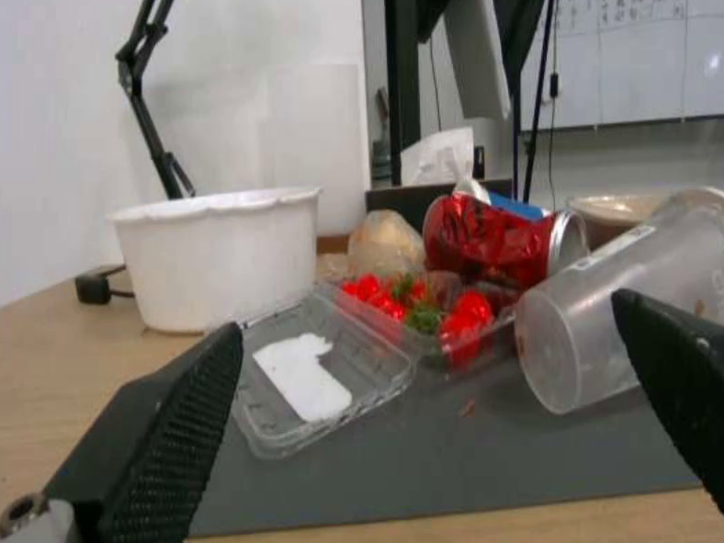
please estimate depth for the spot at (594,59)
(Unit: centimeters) About 241.1 cm
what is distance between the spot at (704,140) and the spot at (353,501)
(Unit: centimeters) About 346.3 cm
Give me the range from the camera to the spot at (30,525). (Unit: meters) About 0.065 m
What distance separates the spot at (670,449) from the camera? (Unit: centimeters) About 21.6 cm
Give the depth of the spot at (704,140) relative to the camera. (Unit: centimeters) About 277.2 cm
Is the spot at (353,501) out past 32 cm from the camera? Nope
